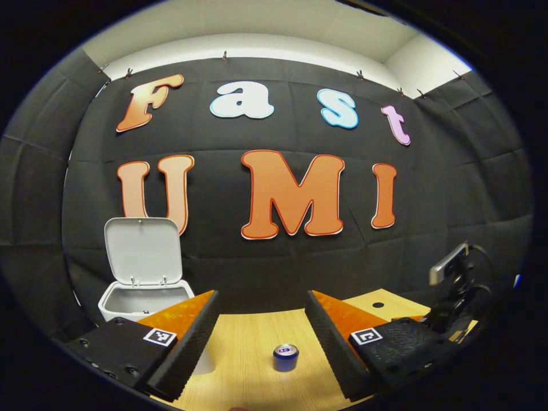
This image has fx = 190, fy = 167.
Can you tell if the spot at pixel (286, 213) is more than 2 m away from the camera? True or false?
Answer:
False.
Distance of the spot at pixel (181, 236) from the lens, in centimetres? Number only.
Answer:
56.6
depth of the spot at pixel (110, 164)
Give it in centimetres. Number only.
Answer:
51.4
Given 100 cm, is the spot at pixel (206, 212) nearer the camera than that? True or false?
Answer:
True.
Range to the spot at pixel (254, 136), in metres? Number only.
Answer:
0.621
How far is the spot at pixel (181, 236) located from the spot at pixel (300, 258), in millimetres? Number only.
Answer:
444
